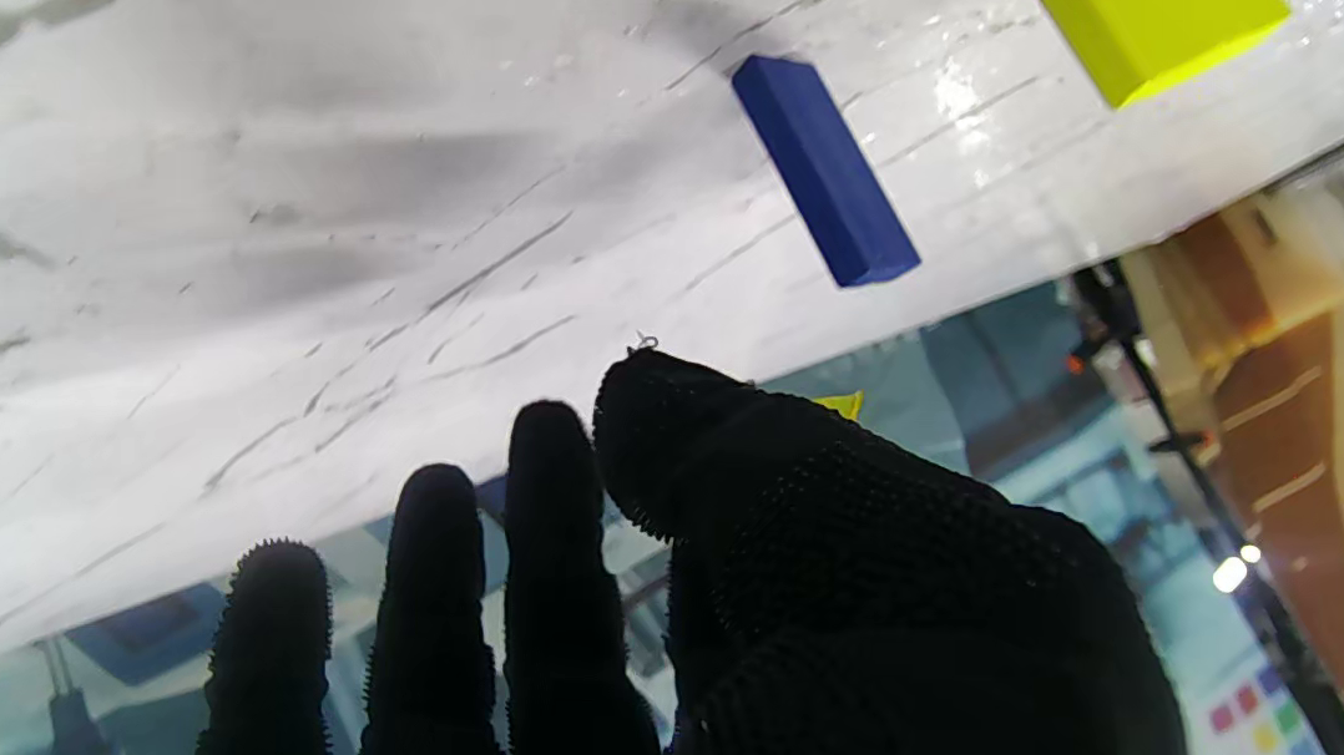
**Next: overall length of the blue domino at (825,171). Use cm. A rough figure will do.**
It comes to about 4 centimetres.

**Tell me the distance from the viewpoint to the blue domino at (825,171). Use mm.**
112 millimetres or so.

